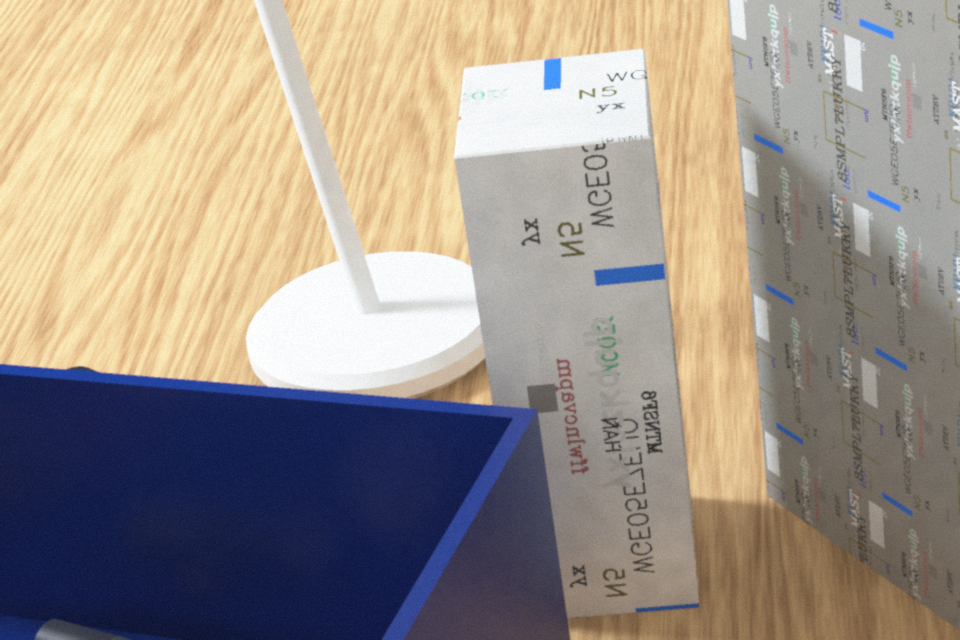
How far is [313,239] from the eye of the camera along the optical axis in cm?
110.5

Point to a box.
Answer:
[583,315]

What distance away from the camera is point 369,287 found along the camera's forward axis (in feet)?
3.248

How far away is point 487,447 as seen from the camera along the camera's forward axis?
72.3cm

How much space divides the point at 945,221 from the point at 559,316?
0.136 metres

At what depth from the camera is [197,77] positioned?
1310 millimetres

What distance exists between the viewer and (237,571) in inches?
31.33

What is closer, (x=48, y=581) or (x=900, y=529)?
(x=900, y=529)

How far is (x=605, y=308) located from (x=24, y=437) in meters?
0.225

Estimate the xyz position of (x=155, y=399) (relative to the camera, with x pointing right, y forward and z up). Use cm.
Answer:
(-11.5, 76.5, -2.8)

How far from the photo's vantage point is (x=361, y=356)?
96.2 cm

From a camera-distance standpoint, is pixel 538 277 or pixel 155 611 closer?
pixel 538 277

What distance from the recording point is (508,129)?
72.5cm

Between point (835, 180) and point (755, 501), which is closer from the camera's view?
point (835, 180)

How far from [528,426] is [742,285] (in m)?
0.321

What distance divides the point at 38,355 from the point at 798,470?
1.306 ft

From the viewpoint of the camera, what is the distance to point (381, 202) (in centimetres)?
113.1

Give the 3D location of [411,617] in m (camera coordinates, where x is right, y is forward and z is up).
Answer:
(-0.020, 0.628, -0.087)
